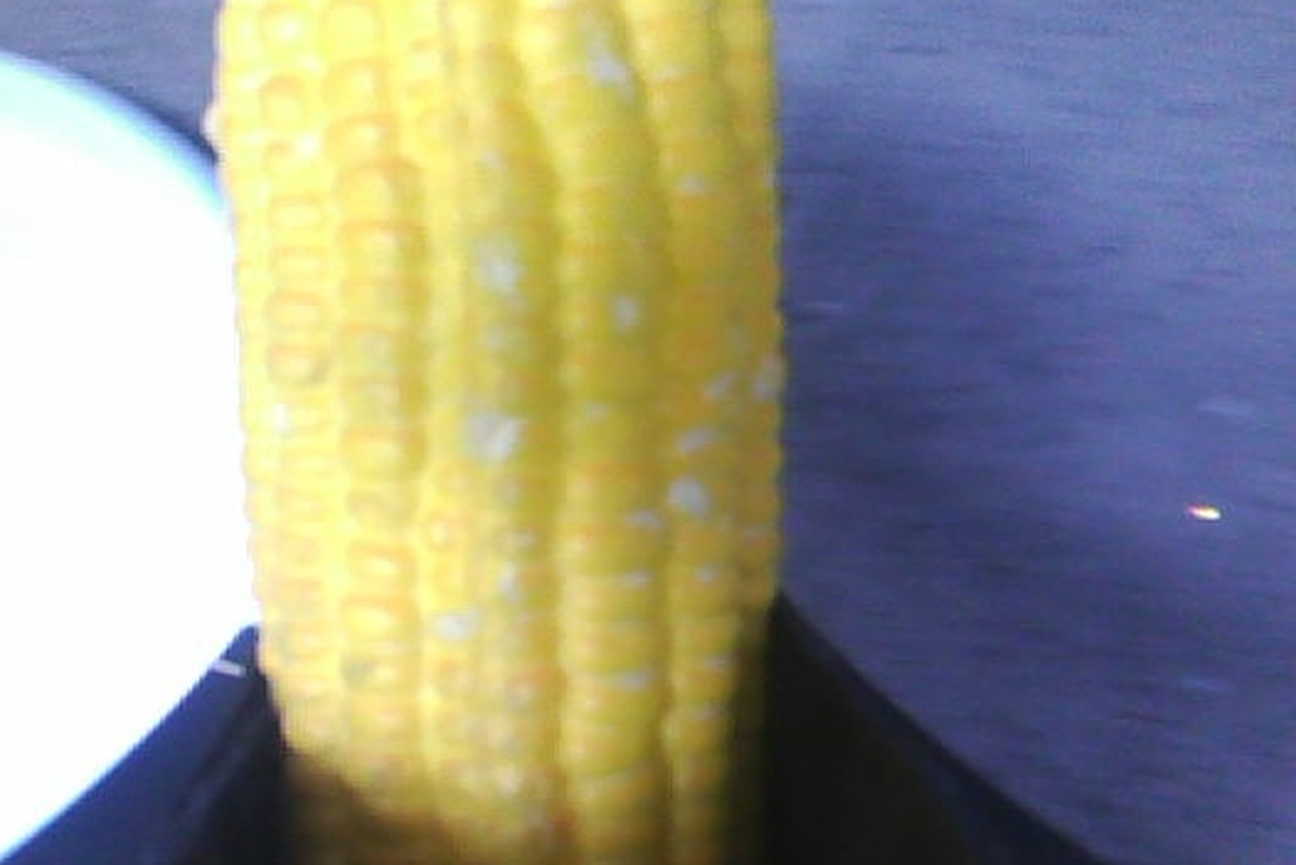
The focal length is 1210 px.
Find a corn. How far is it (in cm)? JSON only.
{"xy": [503, 380], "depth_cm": 8.4}
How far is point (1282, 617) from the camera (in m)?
0.23
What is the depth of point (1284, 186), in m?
0.24
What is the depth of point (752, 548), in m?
0.10
